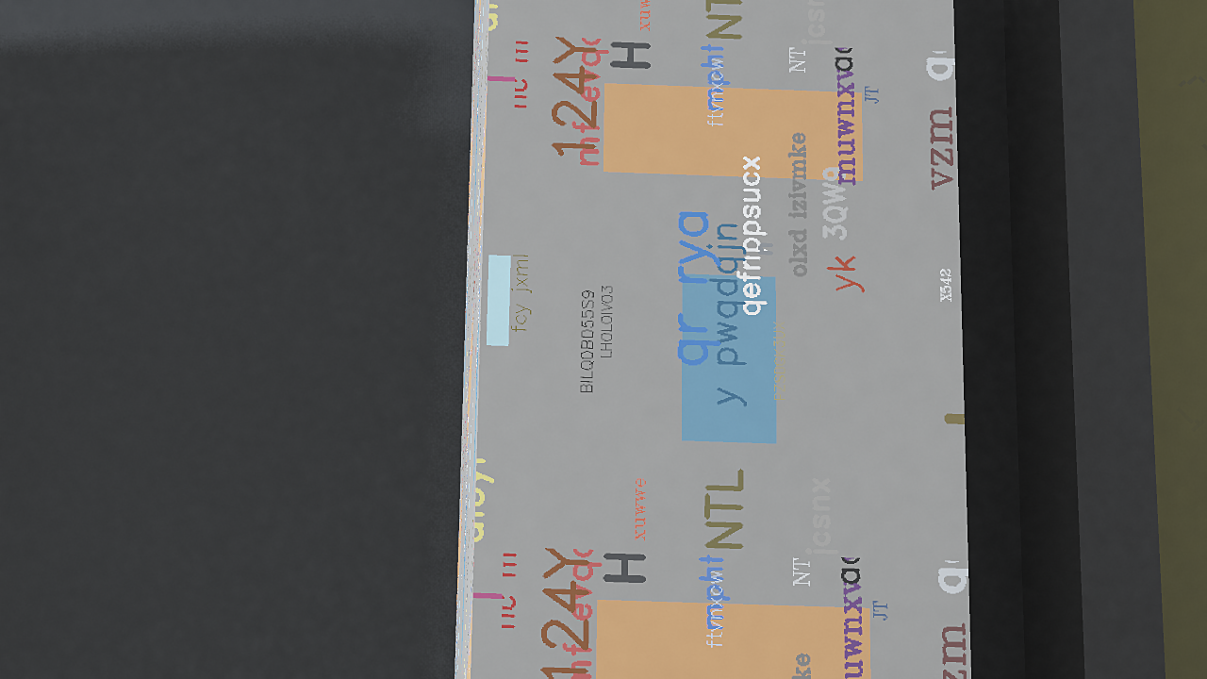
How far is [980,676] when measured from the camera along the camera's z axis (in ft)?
2.139

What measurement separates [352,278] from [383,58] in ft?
0.145

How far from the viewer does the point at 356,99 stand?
694mm

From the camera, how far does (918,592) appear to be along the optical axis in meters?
0.472

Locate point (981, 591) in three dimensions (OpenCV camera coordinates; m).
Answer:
(0.065, 0.043, 0.658)

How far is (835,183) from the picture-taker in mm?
494

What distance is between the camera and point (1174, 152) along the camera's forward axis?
69.5 cm

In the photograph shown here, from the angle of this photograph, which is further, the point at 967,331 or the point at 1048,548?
the point at 967,331

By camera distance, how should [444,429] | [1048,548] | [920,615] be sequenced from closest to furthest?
[920,615]
[1048,548]
[444,429]

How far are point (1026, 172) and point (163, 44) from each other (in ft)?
0.524

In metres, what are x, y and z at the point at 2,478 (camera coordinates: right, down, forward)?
(-0.105, 0.024, 0.664)

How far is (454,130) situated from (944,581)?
0.786 ft

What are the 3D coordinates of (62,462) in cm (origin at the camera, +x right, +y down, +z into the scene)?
(-9.4, 2.1, 66.5)

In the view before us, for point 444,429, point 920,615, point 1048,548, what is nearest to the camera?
point 920,615

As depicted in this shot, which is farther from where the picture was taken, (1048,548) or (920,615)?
(1048,548)

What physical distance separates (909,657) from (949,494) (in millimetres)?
22

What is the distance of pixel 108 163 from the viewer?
27.10 inches

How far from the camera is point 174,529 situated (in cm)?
66.1

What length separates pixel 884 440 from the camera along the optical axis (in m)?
0.480

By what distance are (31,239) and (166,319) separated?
0.096 feet

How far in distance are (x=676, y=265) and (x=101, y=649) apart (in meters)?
0.200

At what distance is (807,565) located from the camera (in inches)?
18.61

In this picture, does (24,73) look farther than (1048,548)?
Yes
